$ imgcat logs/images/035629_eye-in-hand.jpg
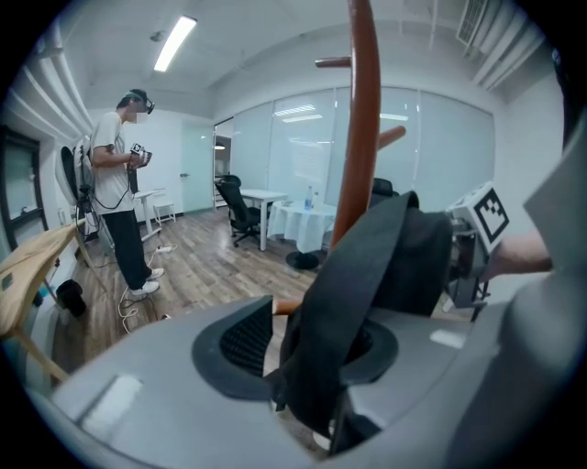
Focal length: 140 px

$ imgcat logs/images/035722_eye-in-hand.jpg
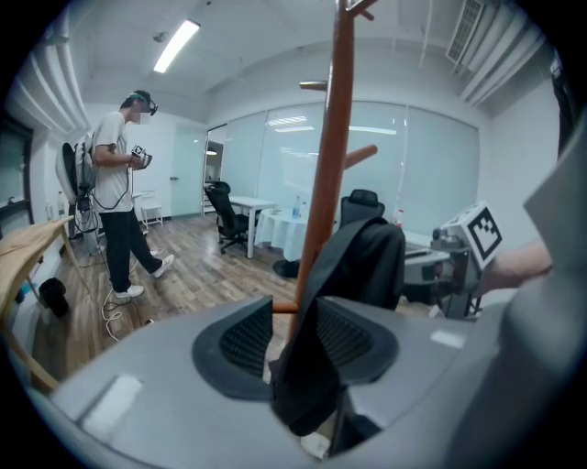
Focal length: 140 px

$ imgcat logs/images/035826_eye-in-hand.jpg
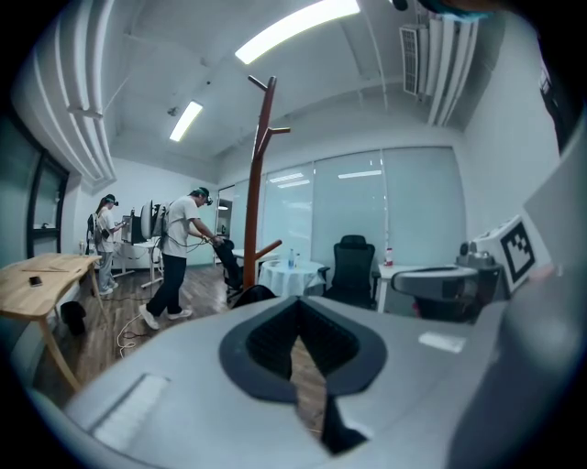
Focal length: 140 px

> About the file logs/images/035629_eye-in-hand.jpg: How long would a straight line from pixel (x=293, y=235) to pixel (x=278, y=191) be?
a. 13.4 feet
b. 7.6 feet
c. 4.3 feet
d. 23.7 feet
c.
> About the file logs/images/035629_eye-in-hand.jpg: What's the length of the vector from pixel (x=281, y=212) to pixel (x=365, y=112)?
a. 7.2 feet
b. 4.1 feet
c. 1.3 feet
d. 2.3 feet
b.
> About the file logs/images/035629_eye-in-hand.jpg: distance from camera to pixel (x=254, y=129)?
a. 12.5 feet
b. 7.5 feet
b.
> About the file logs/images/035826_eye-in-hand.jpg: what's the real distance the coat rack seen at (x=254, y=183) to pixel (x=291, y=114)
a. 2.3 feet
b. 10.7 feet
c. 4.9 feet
b.
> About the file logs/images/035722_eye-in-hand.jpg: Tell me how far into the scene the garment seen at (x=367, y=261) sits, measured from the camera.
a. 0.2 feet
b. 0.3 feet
b.
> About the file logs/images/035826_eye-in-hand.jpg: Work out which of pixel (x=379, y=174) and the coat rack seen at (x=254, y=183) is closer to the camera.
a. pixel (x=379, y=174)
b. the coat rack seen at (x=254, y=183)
b.
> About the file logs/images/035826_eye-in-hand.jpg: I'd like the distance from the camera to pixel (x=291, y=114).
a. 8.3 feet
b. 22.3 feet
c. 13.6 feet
a.
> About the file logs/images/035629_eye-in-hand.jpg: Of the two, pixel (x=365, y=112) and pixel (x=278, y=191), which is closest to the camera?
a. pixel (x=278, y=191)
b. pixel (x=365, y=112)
b.
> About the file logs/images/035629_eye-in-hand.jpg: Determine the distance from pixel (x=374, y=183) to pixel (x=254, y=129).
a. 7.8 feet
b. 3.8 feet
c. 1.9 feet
a.
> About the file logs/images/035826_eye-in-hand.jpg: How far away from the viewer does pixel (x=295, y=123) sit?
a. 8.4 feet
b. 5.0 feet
a.
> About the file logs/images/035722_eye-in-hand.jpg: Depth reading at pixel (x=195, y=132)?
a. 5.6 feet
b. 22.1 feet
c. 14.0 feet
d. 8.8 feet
d.
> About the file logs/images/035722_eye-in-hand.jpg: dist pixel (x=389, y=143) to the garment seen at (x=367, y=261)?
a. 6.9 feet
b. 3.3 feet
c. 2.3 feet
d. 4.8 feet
a.
